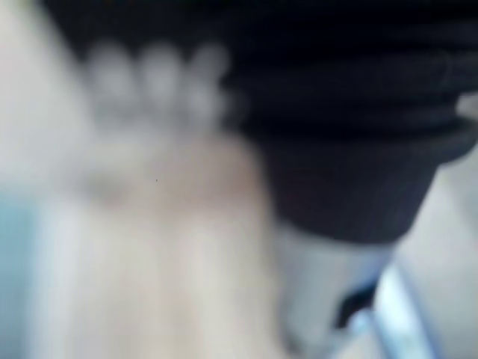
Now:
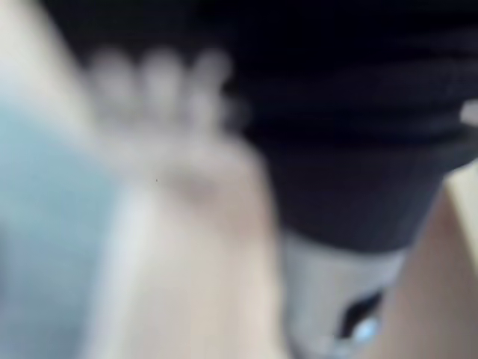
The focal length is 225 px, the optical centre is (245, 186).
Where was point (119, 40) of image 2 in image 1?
on the gripper
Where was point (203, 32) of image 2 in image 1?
on the gripper
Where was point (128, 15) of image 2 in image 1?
on the gripper
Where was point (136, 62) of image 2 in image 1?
on the gripper
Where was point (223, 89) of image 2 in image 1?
on the gripper
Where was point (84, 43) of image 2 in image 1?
on the gripper
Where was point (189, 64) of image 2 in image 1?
on the gripper
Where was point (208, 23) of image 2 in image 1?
on the gripper
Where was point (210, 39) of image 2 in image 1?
on the gripper
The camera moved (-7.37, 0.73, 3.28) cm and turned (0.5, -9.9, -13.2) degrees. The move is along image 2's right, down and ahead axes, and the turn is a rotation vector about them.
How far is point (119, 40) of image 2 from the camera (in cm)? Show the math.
Same point in image 1: it moves with the camera, so can't triangulate
Depth by eye ≈ 7.6 cm
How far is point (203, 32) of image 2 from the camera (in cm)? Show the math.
Same point in image 1: it moves with the camera, so can't triangulate
Depth by eye ≈ 6.1 cm
